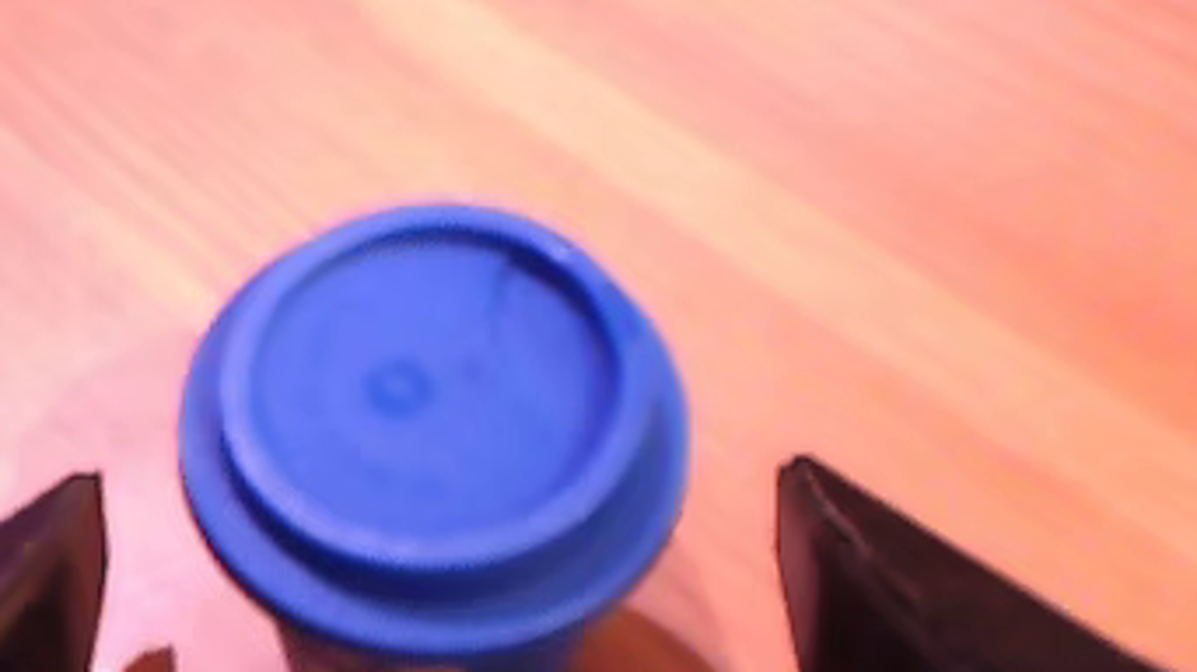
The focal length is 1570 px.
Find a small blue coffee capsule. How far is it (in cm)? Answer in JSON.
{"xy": [432, 484], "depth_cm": 10.4}
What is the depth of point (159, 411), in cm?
15.8
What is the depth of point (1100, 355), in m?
0.16
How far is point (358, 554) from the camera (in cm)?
10.1
